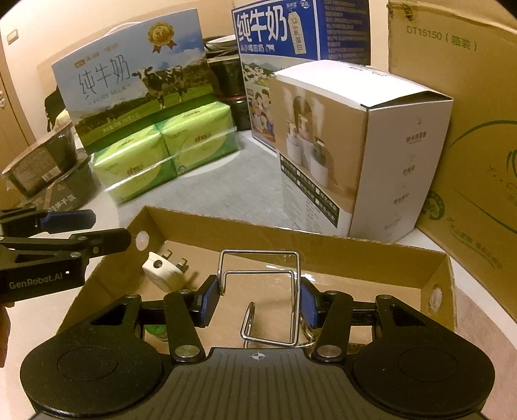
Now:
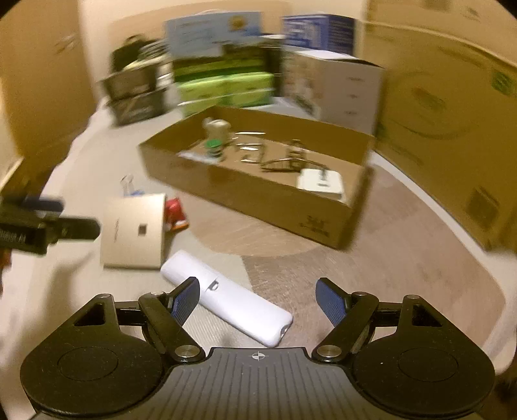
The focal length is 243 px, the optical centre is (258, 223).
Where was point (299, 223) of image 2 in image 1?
out of view
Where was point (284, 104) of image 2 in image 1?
[255, 143]
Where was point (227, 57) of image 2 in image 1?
[156, 93]
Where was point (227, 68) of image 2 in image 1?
[160, 111]
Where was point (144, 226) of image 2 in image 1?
out of view
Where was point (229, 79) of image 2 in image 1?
[167, 131]
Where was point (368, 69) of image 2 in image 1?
[434, 108]
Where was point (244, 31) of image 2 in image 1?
[174, 45]
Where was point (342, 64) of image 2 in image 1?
[400, 110]
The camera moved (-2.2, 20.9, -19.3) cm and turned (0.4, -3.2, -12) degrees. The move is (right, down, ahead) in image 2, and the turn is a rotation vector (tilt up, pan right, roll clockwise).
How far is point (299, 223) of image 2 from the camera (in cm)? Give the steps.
Match in image 1: out of view, so can't triangulate
Depth ≈ 27.6 cm
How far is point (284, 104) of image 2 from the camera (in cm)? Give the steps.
Match in image 1: (255, 143)
Lens distortion: too large to triangulate
Depth ≈ 64.8 cm
